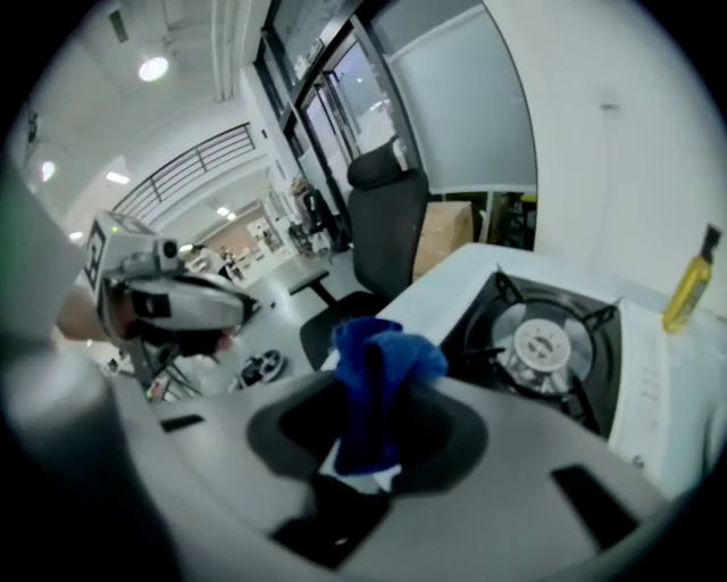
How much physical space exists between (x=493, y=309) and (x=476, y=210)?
158.0cm

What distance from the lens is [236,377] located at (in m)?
1.153

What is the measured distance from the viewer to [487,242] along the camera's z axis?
1435mm

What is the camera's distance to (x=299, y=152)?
272.9 centimetres

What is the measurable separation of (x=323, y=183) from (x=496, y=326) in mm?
3195

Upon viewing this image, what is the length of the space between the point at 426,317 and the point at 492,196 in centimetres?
76.4

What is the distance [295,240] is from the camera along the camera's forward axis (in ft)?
12.432

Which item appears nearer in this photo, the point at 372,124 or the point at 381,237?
the point at 381,237

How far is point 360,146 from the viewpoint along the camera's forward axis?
5.310 ft

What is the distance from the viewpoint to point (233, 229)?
13.978 ft

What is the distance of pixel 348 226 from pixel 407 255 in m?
2.525

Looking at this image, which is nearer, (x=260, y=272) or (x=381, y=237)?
(x=381, y=237)

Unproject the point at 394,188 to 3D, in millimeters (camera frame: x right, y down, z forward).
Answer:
(101, -363, 595)

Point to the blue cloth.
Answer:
(382, 370)

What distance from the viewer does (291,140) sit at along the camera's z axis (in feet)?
8.579

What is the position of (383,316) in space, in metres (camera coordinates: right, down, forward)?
(0.035, 0.075, 0.389)

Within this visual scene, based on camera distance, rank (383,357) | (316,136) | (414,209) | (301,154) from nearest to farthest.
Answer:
1. (383,357)
2. (414,209)
3. (316,136)
4. (301,154)

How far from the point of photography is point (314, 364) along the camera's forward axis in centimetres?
67.5
